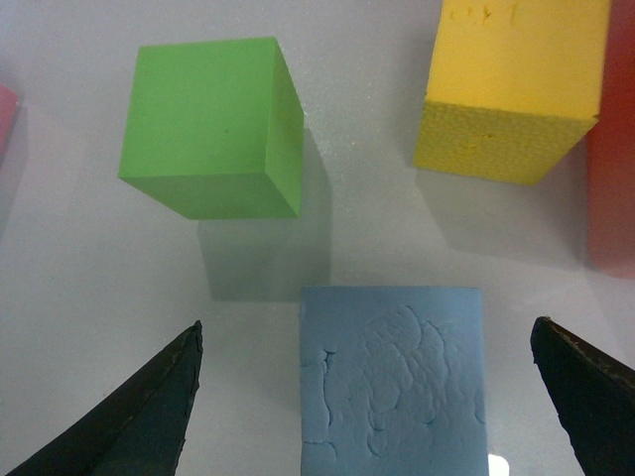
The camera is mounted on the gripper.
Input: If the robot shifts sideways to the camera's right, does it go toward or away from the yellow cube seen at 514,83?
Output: toward
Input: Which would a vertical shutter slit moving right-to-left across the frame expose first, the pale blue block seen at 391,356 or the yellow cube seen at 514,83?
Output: the yellow cube
